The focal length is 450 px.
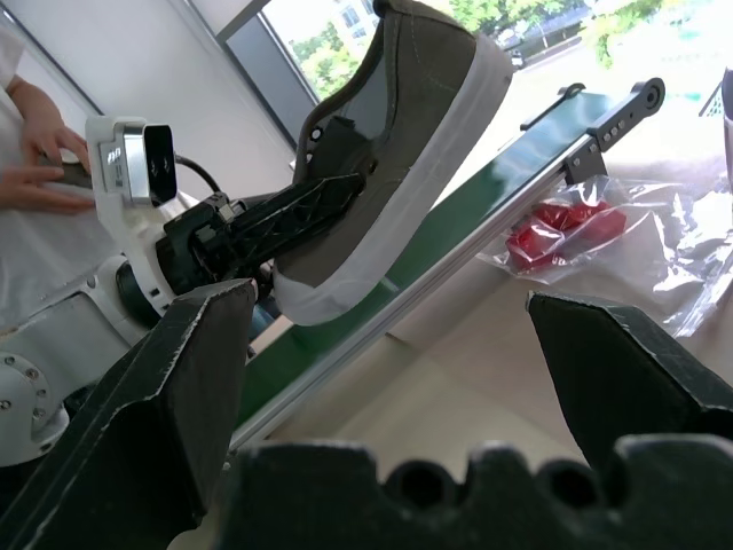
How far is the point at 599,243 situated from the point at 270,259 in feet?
0.915

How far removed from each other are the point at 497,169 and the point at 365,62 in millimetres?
258

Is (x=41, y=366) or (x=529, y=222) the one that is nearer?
(x=41, y=366)

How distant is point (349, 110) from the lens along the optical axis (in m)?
0.249

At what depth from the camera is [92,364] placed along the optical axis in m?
0.233

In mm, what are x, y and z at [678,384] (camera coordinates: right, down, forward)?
(43, 15, 61)

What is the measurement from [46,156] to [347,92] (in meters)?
0.658

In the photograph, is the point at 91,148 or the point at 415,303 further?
the point at 415,303

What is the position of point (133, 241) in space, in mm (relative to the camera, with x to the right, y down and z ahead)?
(-110, -17, 217)

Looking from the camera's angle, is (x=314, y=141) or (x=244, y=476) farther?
(x=314, y=141)

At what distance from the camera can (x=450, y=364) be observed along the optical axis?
40.4 centimetres

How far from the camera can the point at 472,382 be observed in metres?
0.376

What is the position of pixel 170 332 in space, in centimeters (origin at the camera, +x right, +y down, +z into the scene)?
(-2.9, 0.9, 6.9)

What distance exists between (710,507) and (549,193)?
40.8 centimetres

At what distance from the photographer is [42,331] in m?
0.222

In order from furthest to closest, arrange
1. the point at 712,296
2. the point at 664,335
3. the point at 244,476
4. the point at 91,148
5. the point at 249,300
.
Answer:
the point at 712,296 → the point at 91,148 → the point at 249,300 → the point at 664,335 → the point at 244,476

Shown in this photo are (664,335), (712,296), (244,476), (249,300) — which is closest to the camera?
(244,476)

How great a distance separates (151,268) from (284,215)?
70mm

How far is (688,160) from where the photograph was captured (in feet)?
1.337

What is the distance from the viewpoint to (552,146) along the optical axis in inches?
17.12

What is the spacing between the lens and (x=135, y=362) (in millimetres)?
64

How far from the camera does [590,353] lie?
79 millimetres

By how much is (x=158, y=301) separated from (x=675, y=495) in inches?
8.63
